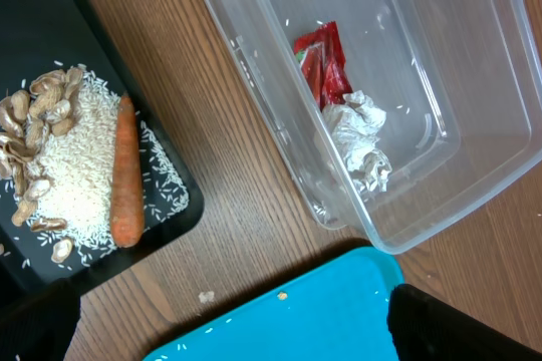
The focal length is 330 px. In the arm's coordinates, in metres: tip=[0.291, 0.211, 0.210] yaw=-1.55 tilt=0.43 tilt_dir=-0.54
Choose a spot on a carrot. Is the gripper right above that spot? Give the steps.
Carrot: at (127, 204)
Where the gripper would land: (179, 196)
Offset right in the picture ≈ -0.044 m
Offset up in the picture ≈ -0.001 m
Picture right, in the arm's axes = (cos(yaw), sin(yaw)) = (cos(-1.55), sin(-1.55)) = (0.021, -1.000)
Picture up, in the arm's axes = (-sin(yaw), cos(yaw)) = (1.000, 0.021)
Move = offset right × picture right + offset up × picture up = -0.044 × (0.021, -1.000) + (-0.001) × (1.000, 0.021) = (-0.002, 0.044) m
New position = tip + move = (0.291, 0.211) + (-0.002, 0.044) = (0.289, 0.255) m
Distance to move = √((-0.002)² + 0.044²) = 0.044 m
Lined up (within 0.02 m)? 0.044 ≥ 0.02, so no
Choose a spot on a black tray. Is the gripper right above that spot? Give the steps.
Black tray: at (0, 39)
Where the gripper would land: (179, 196)
Offset right in the picture ≈ -0.139 m
Offset up in the picture ≈ 0.129 m
Picture right, in the arm's axes = (cos(yaw), sin(yaw)) = (cos(-1.55), sin(-1.55)) = (0.021, -1.000)
Picture up, in the arm's axes = (-sin(yaw), cos(yaw)) = (1.000, 0.021)
Move = offset right × picture right + offset up × picture up = -0.139 × (0.021, -1.000) + 0.129 × (1.000, 0.021) = (0.126, 0.142) m
New position = tip + move = (0.291, 0.211) + (0.126, 0.142) = (0.417, 0.353) m
Distance to move = √(0.126² + 0.142²) = 0.190 m
Lined up (within 0.02 m)? 0.190 ≥ 0.02, so no
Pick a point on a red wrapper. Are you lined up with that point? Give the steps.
Red wrapper: at (317, 46)
Where the gripper would land: (179, 196)
Offset right in the picture ≈ 0.121 m
Offset up in the picture ≈ 0.137 m
Picture right, in the arm's axes = (cos(yaw), sin(yaw)) = (cos(-1.55), sin(-1.55)) = (0.021, -1.000)
Picture up, in the arm's axes = (-sin(yaw), cos(yaw)) = (1.000, 0.021)
Move = offset right × picture right + offset up × picture up = 0.121 × (0.021, -1.000) + 0.137 × (1.000, 0.021) = (0.140, -0.118) m
New position = tip + move = (0.291, 0.211) + (0.140, -0.118) = (0.431, 0.093) m
Distance to move = √(0.140² + (-0.118)²) = 0.183 m
Lined up (within 0.02 m)? 0.183 ≥ 0.02, so no
